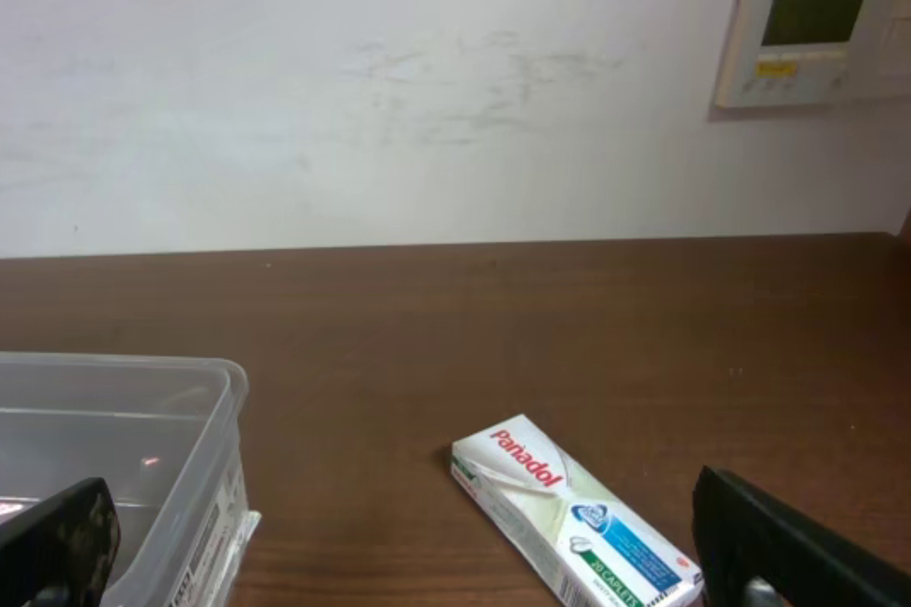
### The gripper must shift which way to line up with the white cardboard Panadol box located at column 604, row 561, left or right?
right

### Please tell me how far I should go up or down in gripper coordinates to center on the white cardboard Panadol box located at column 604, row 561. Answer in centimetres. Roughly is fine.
13 centimetres down

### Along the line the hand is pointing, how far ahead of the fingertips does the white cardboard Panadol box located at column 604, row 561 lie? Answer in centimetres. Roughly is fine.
10 centimetres

